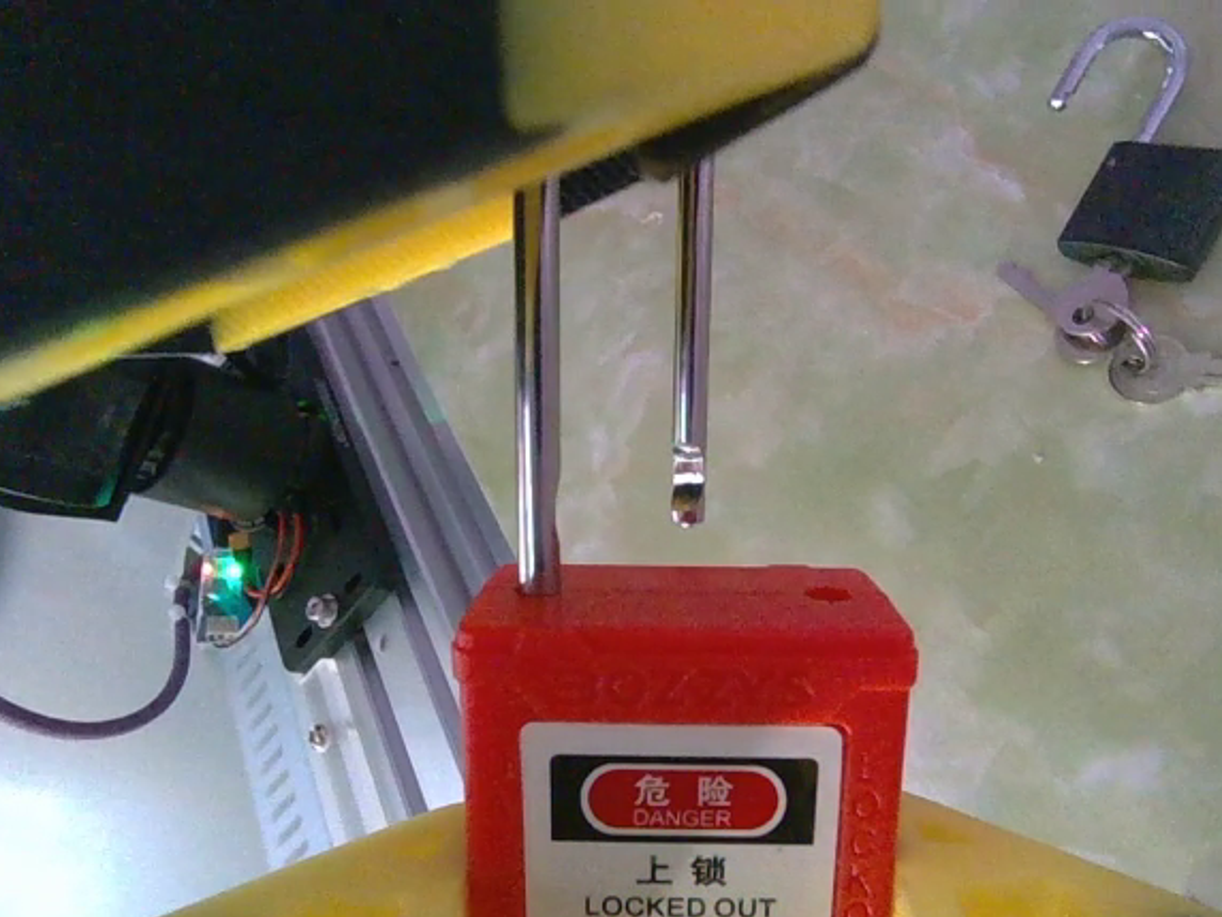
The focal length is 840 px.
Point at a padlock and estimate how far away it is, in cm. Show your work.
Location: (684, 742)
Edge pixels: (475, 604), (889, 604)
Size in pixels = 889 - 475 = 414 px
Real size ~ 3.6 cm
Distance = focal length * real size / size in pixels = 840 * 3.6 / 414 = 7.3 cm
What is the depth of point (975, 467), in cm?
21.2
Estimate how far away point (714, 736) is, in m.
0.069
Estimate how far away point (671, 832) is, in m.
0.071
